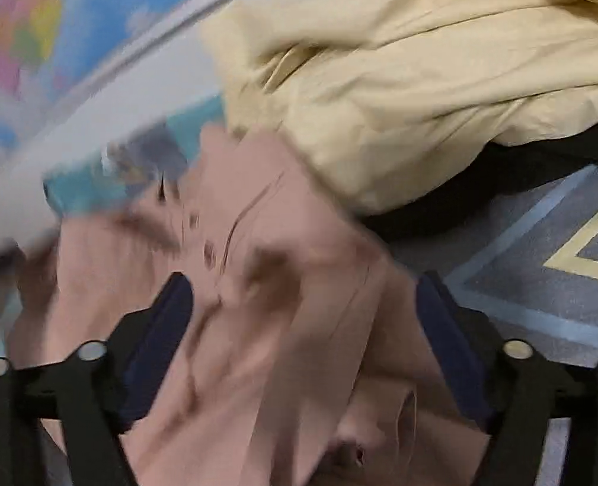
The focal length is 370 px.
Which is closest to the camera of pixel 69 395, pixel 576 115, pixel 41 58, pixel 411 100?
pixel 69 395

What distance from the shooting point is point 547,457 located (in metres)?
0.11

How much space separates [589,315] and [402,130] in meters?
0.13

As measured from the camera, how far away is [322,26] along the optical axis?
0.16 meters

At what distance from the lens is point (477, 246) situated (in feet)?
0.61

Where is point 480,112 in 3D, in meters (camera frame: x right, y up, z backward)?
(0.081, 0.055, -0.141)

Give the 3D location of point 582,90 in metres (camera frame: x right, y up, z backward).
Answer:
(0.119, 0.058, -0.109)

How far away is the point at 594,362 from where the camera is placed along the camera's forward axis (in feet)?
0.39

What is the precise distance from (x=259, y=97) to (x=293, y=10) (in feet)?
0.20

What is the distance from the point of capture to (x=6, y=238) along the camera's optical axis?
3.594 ft

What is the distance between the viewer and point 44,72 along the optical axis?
369 mm

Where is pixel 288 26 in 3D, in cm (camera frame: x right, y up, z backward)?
(-0.6, 11.4, -17.0)

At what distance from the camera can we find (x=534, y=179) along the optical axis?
6.96 inches

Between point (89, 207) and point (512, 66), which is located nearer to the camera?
point (512, 66)

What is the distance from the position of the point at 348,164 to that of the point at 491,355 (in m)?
0.13

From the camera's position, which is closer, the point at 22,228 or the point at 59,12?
the point at 59,12

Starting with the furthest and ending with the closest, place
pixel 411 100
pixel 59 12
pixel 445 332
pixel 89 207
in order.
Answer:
pixel 89 207, pixel 59 12, pixel 411 100, pixel 445 332

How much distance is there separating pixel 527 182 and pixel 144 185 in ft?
1.55

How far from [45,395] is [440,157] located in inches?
7.03

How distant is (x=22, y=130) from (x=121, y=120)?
27.1cm

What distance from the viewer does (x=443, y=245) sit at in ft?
0.65

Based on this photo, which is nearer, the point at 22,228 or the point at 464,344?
the point at 464,344

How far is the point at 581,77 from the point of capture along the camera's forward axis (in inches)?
4.22
